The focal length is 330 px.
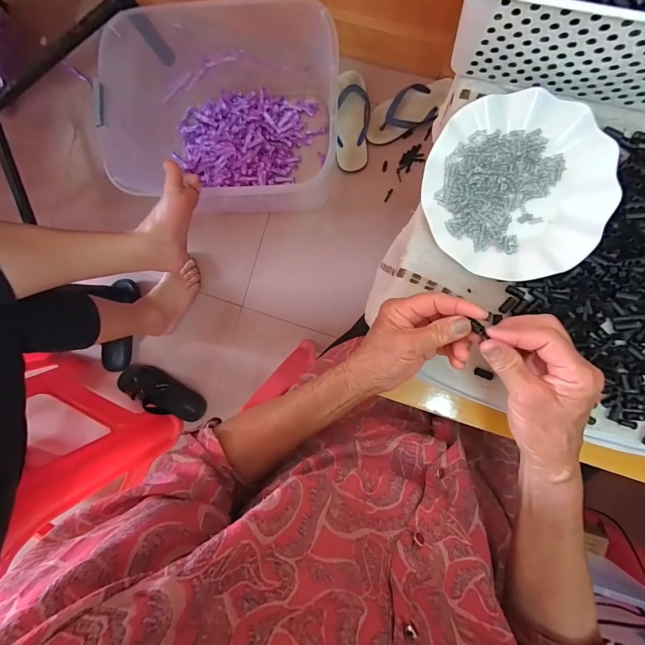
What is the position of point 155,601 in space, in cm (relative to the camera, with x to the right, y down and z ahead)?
(-8.1, 13.5, 16.2)

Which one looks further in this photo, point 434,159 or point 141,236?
point 141,236

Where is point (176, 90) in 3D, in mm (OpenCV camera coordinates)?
(-368, -586, 844)

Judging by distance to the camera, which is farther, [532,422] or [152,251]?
[152,251]

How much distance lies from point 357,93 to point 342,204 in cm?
25.5

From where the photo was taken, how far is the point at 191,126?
85.4cm

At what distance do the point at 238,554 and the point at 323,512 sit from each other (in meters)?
0.091

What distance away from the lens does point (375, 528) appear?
0.983ft

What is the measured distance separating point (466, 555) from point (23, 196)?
1083 millimetres

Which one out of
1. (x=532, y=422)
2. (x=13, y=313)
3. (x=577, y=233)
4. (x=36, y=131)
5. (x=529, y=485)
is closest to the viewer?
(x=532, y=422)

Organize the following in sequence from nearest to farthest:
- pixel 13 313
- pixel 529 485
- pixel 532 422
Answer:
pixel 532 422 < pixel 529 485 < pixel 13 313

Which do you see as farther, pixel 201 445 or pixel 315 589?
pixel 201 445

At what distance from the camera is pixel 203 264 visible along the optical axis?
2.898 feet

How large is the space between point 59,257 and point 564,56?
26.80 inches

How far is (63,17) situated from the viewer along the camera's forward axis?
931 millimetres

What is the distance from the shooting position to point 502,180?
0.349 meters

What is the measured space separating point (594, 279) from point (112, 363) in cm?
104.6

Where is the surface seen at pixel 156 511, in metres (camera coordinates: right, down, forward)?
(-0.121, 0.138, 0.244)

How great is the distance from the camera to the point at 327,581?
0.230 metres

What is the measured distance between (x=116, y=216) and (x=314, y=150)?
732 mm

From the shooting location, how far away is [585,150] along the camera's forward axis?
0.336 meters

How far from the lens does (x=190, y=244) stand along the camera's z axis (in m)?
0.858

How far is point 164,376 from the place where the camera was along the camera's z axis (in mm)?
905
